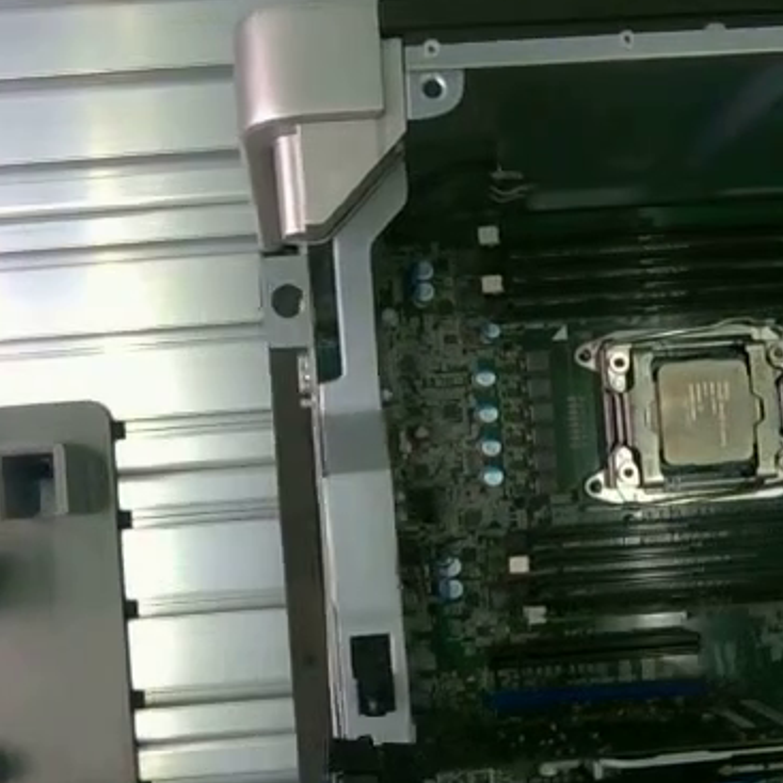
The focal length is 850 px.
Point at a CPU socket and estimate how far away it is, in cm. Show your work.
Location: (698, 402)
Endpoints: (693, 329), (704, 499)
Apparent size = √((704 - 693)² + (499 - 329)²) = 170 px
Physical size ≈ 7.2 cm
Depth = focal length · physical size / apparent size = 850 · 7.2 / 170 = 36.0 cm
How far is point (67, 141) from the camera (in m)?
0.378
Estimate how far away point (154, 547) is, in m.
0.373
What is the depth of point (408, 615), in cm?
35.5
